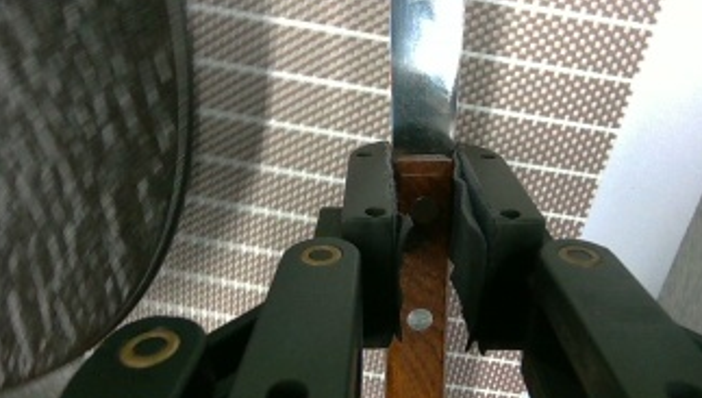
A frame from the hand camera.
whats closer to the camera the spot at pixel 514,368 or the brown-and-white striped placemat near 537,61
the brown-and-white striped placemat near 537,61

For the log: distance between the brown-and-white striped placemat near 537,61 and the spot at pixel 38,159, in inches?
5.0 in

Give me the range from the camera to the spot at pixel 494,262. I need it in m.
0.078 m

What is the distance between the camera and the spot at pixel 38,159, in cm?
12.4 cm

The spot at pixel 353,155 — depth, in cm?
10.3 cm

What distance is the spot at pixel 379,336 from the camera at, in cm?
8.4 cm

